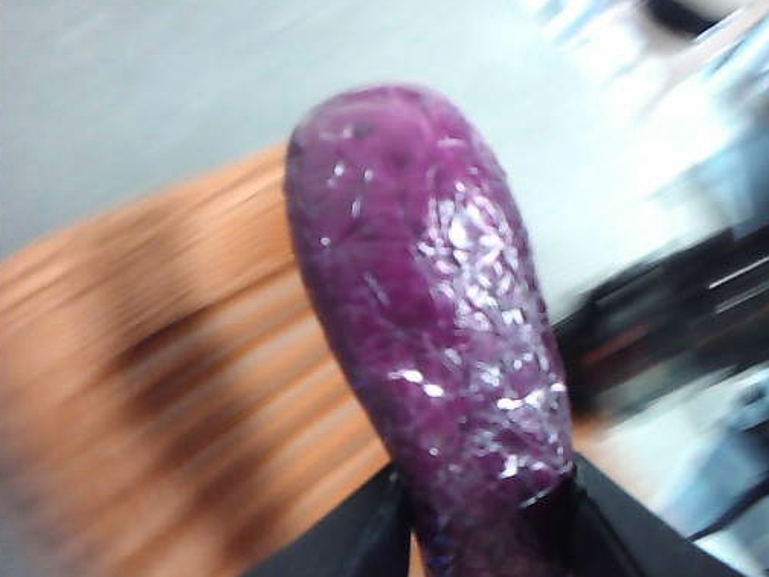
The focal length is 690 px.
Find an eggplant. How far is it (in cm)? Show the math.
Position in the image: (431, 380)
Endpoints: (375, 431), (560, 362)
Size in the image = sqrt((560 - 375)^2 + (431 - 362)^2) = 197 px
Actual size ≈ 3.1 cm
Depth = focal length * actual size / size in the image = 690 * 3.1 / 197 = 10.9 cm
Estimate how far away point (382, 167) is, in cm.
9.1
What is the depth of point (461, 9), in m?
0.746
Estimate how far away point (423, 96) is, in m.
0.097
